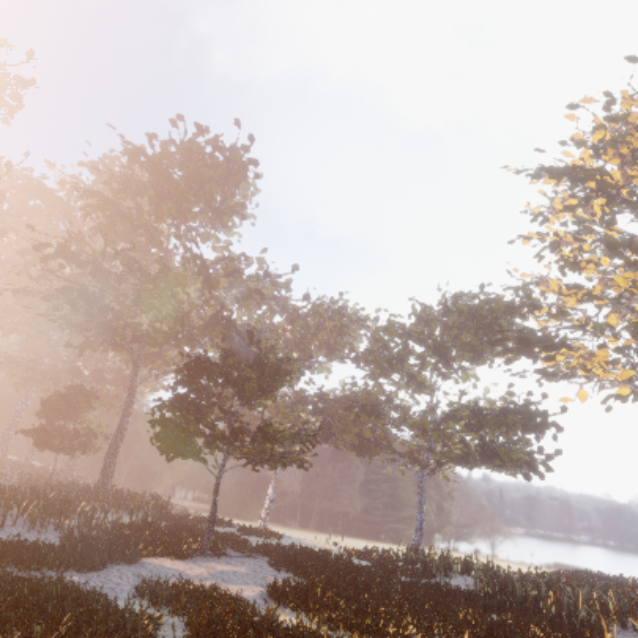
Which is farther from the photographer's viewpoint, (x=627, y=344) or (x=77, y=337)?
(x=77, y=337)

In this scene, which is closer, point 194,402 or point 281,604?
point 281,604

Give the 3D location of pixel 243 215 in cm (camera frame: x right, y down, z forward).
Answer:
(-586, -796, 3725)

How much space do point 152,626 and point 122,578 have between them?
5.03 m

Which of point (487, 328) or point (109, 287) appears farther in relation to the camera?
point (487, 328)

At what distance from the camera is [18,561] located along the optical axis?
13.7 m

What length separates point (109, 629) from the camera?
29.0ft

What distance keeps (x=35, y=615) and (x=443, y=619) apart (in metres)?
10.1

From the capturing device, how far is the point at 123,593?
1240 cm

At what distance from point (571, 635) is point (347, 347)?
1292 inches

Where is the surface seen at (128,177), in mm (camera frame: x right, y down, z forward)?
(-14038, -10436, 35118)

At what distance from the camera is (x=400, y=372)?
36.6 metres

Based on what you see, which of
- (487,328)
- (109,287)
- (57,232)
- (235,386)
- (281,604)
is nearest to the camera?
(281,604)

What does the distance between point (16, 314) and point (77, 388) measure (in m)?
13.8

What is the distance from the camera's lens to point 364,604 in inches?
560

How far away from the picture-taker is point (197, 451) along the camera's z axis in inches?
879

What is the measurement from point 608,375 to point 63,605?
3230 centimetres

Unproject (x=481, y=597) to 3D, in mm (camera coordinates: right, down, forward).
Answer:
(5450, 9510, 18596)

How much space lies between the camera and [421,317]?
38.2 m

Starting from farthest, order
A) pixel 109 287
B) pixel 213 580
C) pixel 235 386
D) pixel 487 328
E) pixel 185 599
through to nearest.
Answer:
pixel 487 328
pixel 109 287
pixel 235 386
pixel 213 580
pixel 185 599

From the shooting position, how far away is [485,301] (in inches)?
1527

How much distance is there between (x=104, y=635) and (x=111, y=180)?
3220 centimetres

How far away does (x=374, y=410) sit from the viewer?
3418 centimetres
